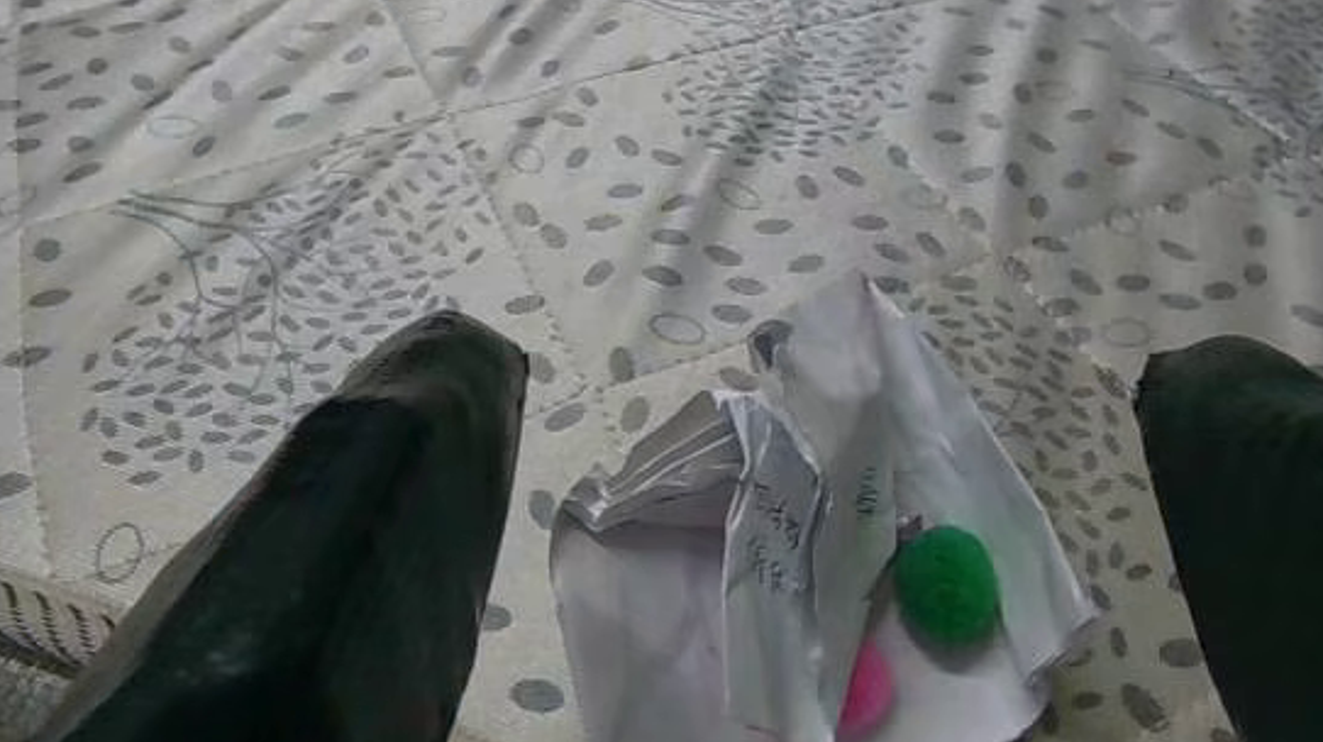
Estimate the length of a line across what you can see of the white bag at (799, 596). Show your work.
Actual size ≈ 8.2 cm
Opposite edges: (589, 740), (1004, 457)
Apparent size = sqrt((1004 - 589)^2 + (740 - 457)^2) = 502 px
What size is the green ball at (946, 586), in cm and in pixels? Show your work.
Actual size ≈ 2.0 cm
Opposite edges: (930, 530), (964, 645)
Apparent size = sqrt((964 - 930)^2 + (645 - 530)^2) = 120 px
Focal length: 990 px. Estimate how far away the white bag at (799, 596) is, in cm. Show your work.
Depth = focal length * actual size / apparent size = 990 * 8.2 / 502 = 16.2 cm
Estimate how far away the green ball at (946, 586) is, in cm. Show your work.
Depth = focal length * actual size / apparent size = 990 * 2.0 / 120 = 16.5 cm
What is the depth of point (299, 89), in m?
0.272
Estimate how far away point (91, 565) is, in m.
0.177
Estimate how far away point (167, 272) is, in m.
0.225
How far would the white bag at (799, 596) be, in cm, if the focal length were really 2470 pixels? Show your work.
Depth = focal length * actual size / apparent size = 2470 * 8.2 / 502 = 40.3 cm
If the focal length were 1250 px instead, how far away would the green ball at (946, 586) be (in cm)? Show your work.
Depth = focal length * actual size / apparent size = 1250 * 2.0 / 120 = 20.8 cm
